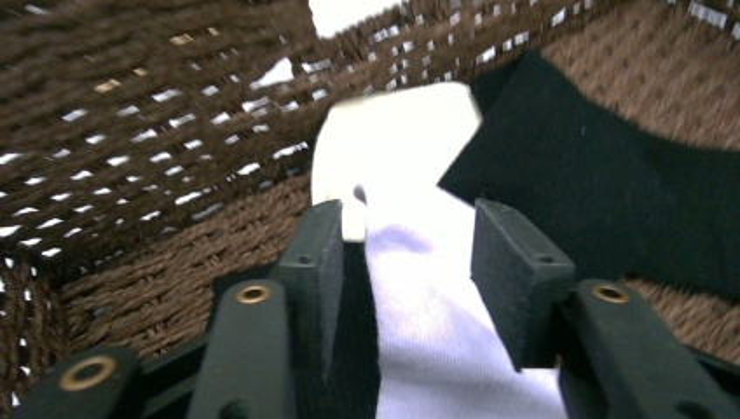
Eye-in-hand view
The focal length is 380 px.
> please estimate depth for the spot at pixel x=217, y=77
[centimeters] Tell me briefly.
Maybe 14.0 cm.
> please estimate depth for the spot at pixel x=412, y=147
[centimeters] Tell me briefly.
Maybe 17.2 cm.
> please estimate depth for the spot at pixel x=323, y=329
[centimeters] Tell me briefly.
Maybe 7.8 cm.
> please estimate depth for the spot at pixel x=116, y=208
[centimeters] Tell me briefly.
Maybe 16.2 cm.
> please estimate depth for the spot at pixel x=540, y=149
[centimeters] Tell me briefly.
Maybe 15.1 cm.
